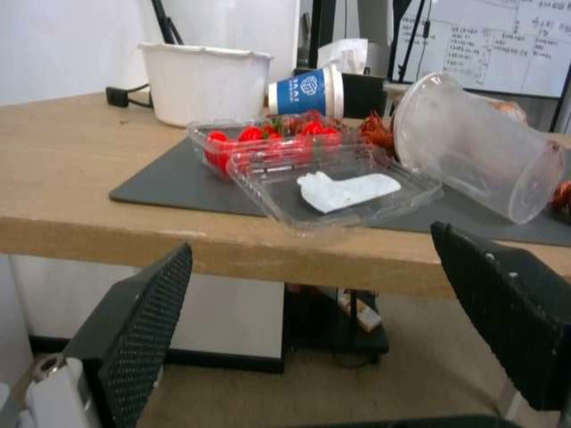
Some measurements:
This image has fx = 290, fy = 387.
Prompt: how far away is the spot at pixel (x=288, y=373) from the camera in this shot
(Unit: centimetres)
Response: I'd estimate 106.4 cm.

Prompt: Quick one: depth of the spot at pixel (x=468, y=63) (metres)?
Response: Estimated at 2.399 m.

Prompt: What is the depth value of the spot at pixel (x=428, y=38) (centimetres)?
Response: Somewhere near 233.8 cm.

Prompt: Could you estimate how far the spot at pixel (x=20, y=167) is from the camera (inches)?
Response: Close to 10.1 in.

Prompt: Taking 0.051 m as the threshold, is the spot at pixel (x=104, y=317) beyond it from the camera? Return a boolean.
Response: True

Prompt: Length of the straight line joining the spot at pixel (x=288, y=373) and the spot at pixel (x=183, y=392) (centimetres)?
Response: That's roughly 36.8 cm.

